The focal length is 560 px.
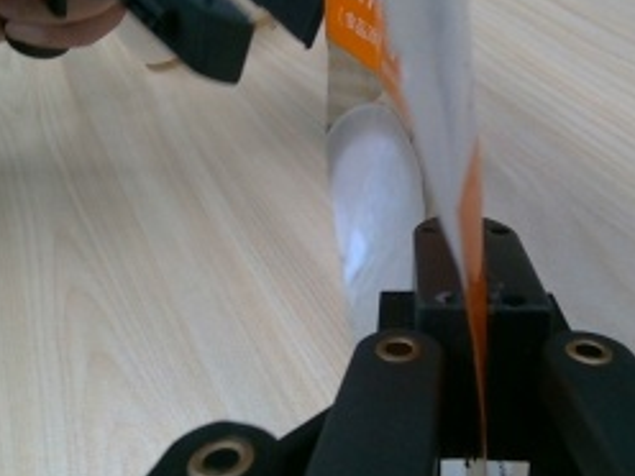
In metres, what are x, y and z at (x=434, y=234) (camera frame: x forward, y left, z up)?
(0.099, -0.021, 0.001)

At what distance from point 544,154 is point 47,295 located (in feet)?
0.776

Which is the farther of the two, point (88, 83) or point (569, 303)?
point (88, 83)

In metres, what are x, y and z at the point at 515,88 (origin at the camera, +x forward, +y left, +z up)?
(0.270, -0.101, 0.077)

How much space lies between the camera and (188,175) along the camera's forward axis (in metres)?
0.304

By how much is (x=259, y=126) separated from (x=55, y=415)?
6.54 inches

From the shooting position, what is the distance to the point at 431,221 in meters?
0.107

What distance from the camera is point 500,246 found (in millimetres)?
90

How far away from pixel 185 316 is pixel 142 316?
0.067ft

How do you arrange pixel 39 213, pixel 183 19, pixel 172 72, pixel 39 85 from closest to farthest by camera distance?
pixel 183 19, pixel 39 213, pixel 172 72, pixel 39 85

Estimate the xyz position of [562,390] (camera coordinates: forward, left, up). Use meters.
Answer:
(0.061, -0.028, -0.018)

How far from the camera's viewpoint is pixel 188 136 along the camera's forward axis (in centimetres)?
32.6

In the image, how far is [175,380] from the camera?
0.743 feet

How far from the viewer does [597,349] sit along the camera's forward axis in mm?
66

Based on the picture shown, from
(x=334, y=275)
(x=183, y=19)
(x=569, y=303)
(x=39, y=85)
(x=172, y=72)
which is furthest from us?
(x=39, y=85)

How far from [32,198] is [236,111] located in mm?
120

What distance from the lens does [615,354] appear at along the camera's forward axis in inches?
2.54

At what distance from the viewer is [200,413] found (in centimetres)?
21.4

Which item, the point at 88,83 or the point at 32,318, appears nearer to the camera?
the point at 32,318

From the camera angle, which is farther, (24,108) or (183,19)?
(24,108)

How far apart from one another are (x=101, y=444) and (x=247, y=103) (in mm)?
192

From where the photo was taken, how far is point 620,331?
17.9 cm

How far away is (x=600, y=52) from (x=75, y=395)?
289 millimetres
